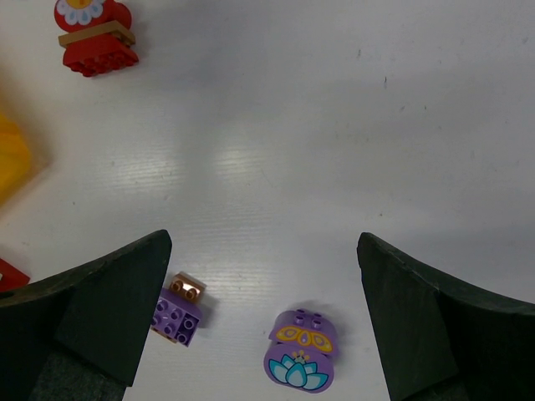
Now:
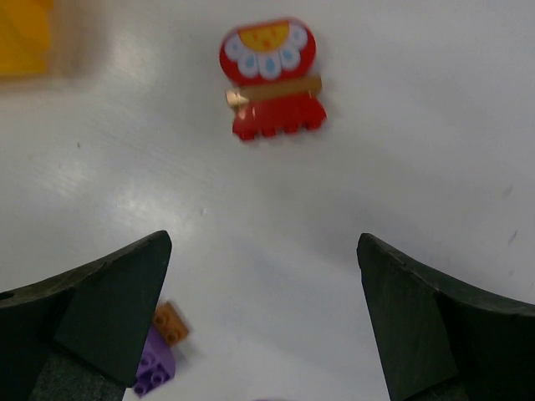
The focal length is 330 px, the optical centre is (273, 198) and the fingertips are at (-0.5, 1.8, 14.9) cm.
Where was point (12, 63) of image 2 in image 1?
[10, 173]
